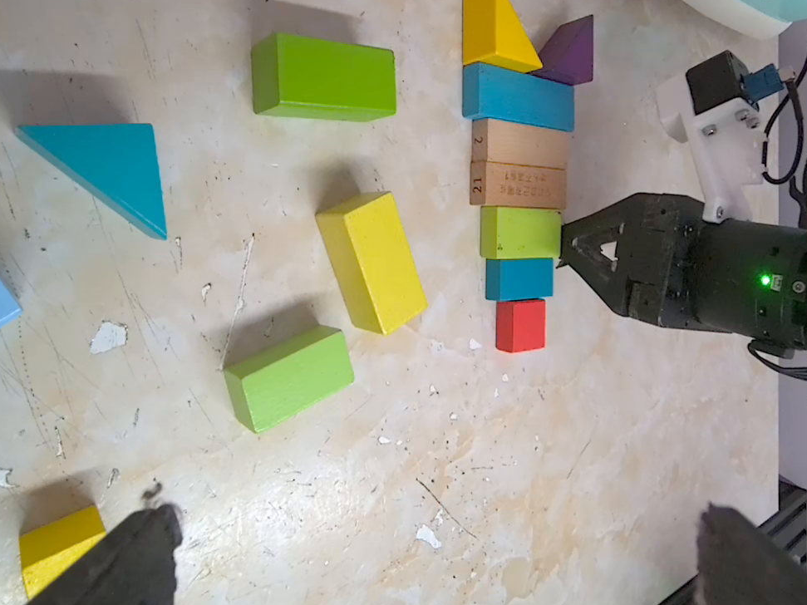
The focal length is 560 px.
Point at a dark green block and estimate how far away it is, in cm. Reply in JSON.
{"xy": [323, 80], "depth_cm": 24.8}
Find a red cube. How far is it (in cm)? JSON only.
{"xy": [523, 316], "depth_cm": 35.0}
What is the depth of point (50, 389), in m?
0.210
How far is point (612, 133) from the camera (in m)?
0.434
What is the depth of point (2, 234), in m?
0.201
